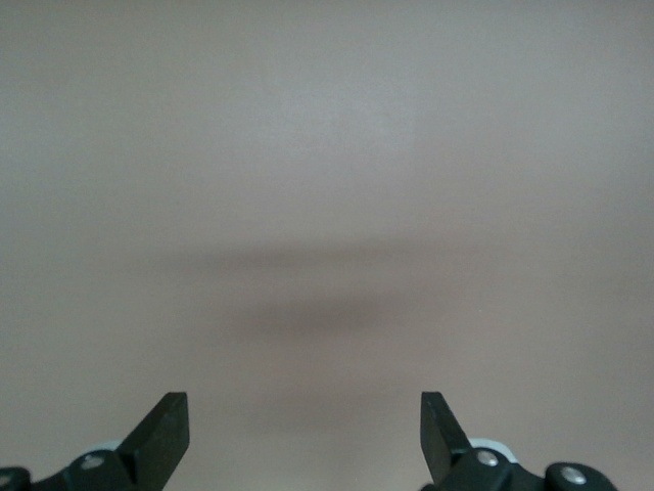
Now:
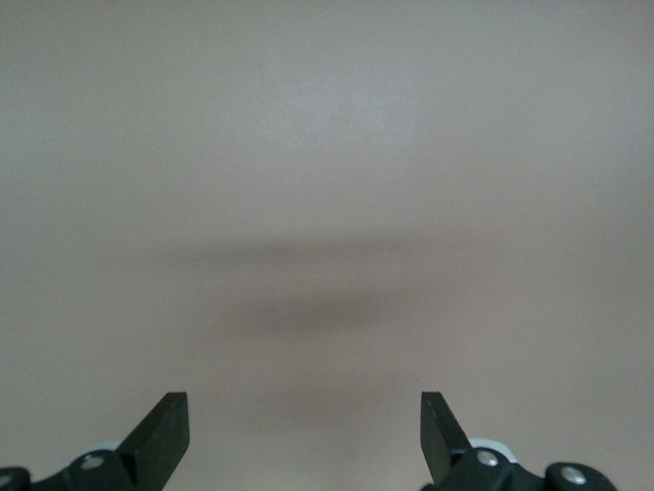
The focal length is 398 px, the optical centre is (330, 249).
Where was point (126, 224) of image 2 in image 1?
[130, 227]
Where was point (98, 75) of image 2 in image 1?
[104, 81]
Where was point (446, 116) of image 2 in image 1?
[444, 120]
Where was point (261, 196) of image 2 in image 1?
[263, 200]
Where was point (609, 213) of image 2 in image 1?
[605, 215]
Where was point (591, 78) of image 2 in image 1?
[586, 83]
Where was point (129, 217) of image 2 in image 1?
[133, 220]
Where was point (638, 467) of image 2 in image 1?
[636, 468]
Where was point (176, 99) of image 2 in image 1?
[180, 105]
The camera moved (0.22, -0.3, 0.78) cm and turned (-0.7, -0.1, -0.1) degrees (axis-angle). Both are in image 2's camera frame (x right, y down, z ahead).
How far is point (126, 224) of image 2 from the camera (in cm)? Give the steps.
Match in image 1: (130, 227)
Lens distortion: small
With the camera's turn undone = (130, 227) rotated by (0.7, 0.1, 0.1) degrees = (131, 222)
Shift in x = 131 − 126 = 5 px, too small to triangulate
Estimated depth ≈ 51.4 cm
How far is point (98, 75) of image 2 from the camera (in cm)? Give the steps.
Match in image 1: (104, 81)
Lens distortion: small
With the camera's turn undone = (104, 81) rotated by (0.7, 0.1, 0.1) degrees = (104, 75)
Shift in x = 104 − 98 = 6 px, too small to triangulate
Estimated depth ≈ 47.1 cm
